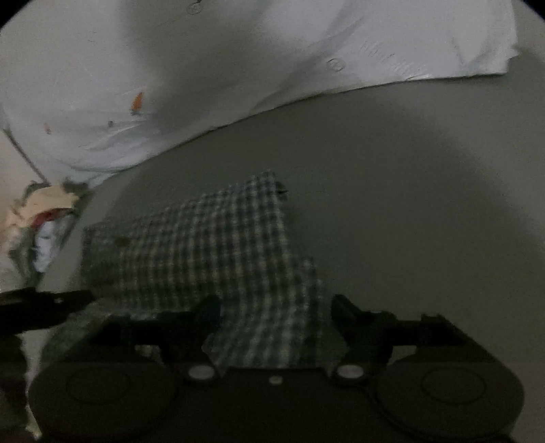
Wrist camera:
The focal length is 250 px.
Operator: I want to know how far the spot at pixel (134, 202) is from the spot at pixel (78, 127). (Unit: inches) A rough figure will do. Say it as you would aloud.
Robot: sixteen inches
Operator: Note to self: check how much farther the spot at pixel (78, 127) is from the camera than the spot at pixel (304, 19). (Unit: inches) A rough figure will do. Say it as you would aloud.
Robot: eight inches
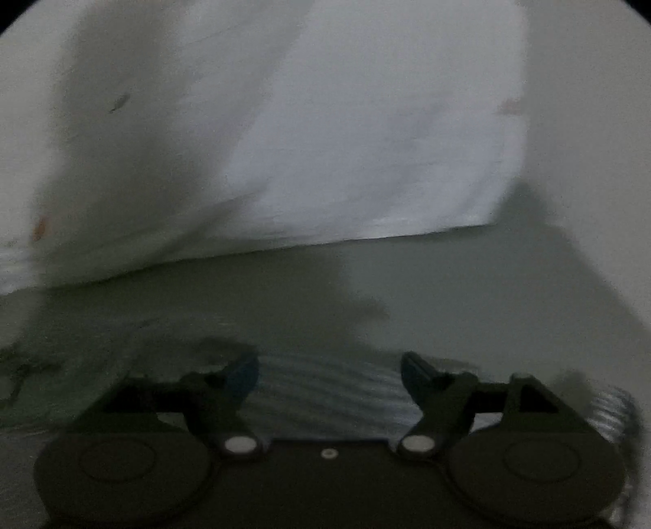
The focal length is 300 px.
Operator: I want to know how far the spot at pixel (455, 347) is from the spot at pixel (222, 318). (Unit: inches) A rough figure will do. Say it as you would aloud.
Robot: ten inches
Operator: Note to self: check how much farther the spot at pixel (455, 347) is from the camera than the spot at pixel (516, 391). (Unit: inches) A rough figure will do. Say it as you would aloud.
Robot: eight inches
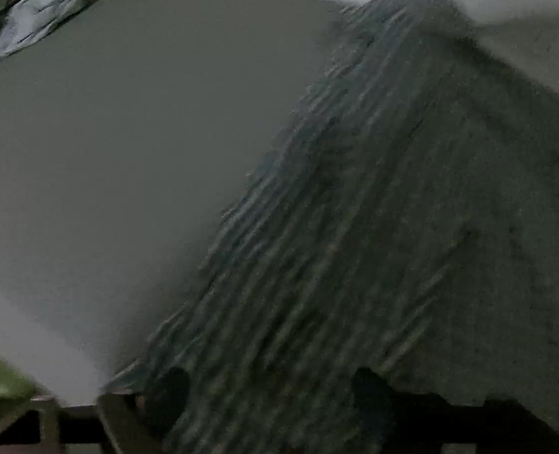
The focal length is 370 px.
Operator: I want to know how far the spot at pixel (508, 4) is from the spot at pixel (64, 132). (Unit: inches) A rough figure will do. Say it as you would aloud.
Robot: twenty-five inches
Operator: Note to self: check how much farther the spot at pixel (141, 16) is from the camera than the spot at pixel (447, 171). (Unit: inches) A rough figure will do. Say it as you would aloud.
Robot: nine inches
